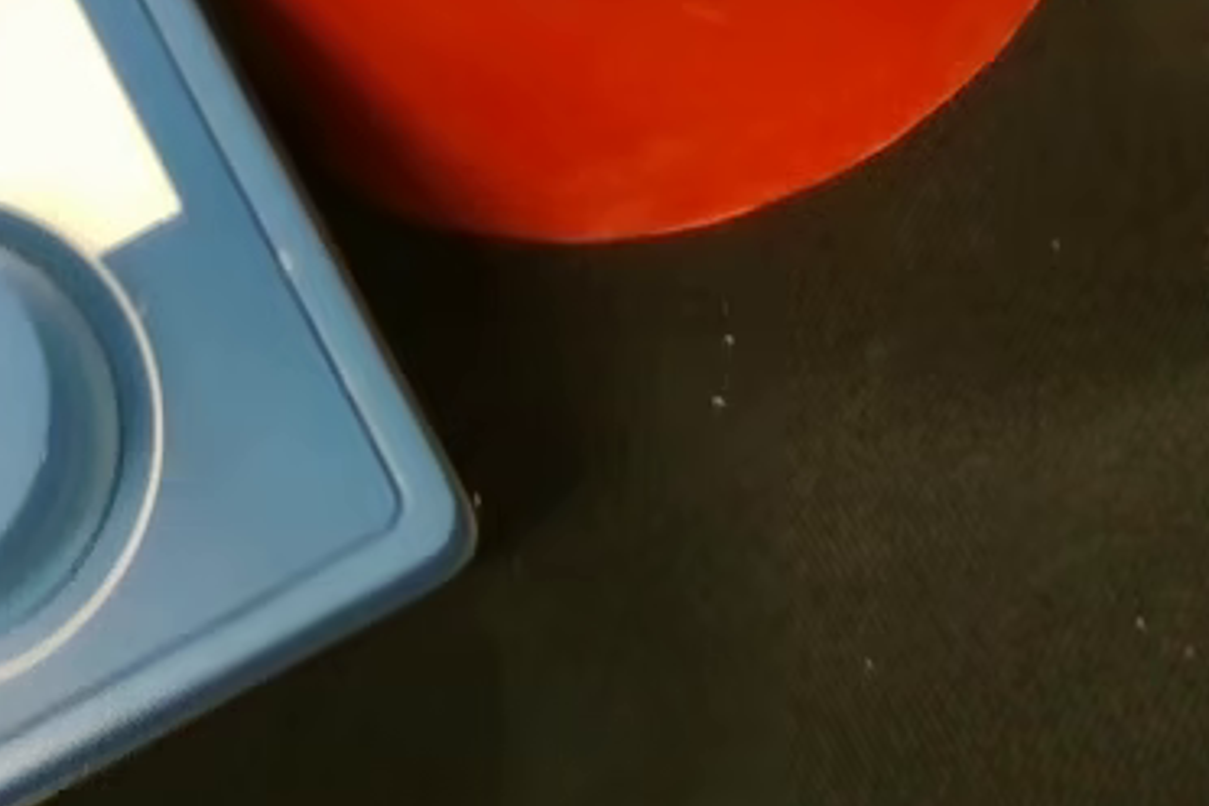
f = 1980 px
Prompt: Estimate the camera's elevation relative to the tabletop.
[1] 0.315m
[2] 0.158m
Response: [2]

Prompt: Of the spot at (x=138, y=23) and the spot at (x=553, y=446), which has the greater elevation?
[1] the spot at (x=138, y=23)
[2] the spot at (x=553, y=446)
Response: [1]

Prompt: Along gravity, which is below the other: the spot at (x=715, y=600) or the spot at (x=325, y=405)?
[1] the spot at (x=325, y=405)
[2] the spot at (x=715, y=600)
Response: [2]

